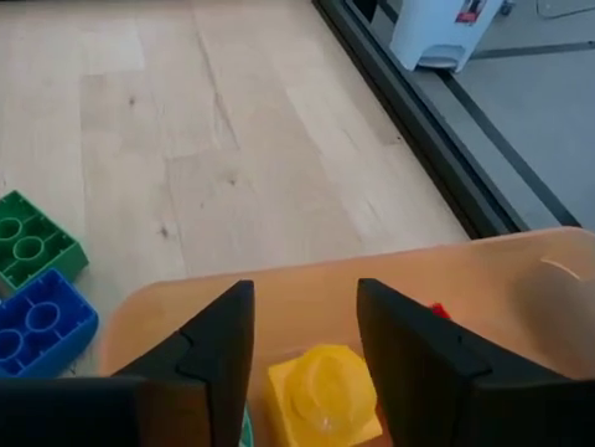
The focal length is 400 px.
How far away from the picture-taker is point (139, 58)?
292mm

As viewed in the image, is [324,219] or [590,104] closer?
[324,219]

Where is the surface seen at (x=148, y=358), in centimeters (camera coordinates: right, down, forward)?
(-2.4, 2.1, 6.1)

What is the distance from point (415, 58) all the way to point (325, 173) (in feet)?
5.979

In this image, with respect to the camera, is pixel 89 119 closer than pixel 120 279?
No

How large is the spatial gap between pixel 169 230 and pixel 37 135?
0.111 meters

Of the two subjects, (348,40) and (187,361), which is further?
(348,40)

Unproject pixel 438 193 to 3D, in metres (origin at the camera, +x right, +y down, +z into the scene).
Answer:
(0.086, -0.019, 0.255)

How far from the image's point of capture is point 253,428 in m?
0.149

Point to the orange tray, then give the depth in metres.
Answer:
[512, 267], 0.173 metres

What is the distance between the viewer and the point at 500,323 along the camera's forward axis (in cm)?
20.2

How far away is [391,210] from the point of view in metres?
0.241

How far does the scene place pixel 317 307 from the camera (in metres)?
0.148

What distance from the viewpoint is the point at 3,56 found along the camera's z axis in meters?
0.273

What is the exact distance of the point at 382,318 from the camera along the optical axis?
0.286 ft

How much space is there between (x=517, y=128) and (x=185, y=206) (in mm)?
1825

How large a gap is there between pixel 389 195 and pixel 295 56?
149mm

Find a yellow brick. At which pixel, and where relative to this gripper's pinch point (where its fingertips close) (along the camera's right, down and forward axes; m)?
[324,391], offset (0.006, 0.031, 0.010)

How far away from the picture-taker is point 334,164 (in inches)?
10.07
